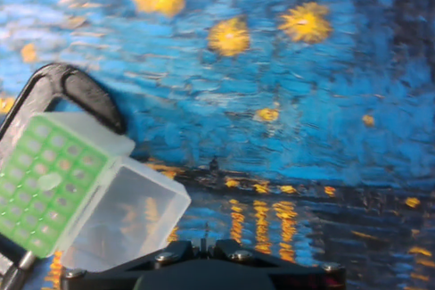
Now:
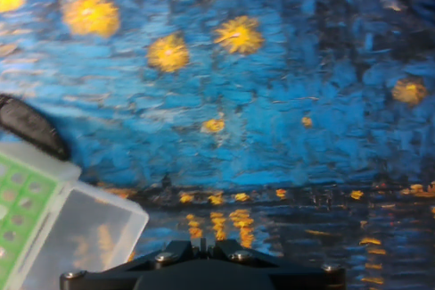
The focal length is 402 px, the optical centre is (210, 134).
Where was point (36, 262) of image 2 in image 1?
[88, 224]
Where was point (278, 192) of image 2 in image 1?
[327, 189]
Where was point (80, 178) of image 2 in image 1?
[132, 153]
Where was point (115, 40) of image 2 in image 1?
[178, 20]
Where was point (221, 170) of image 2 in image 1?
[270, 160]
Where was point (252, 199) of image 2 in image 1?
[299, 193]
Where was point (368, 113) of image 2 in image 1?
out of view
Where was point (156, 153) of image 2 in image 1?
[207, 136]
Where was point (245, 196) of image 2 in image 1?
[291, 189]
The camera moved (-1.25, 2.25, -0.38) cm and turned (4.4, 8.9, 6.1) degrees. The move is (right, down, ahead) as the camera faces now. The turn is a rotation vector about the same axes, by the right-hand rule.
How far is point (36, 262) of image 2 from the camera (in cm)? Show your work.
Same point in image 1: (88, 224)
Lens distortion: small
Corrected for the turn = (88, 224) rotated by (-4.4, -8.9, -6.1) degrees = (25, 281)
Shift in y = 281 − 262 = 19 px
Pixels from centre = 281 − 134 = 147 px
Depth = (focal length × move down − pixels from centre × move ahead) / shift = (402 × 2.25 − 147 × (-0.38)) / 19 = (904.5 − (-55.86)) / 19 = 960.36 / 19 = 50.5 cm
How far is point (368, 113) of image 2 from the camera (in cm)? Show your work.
Same point in image 1: out of view, so can't triangulate
Estimated depth ≈ 54.8 cm
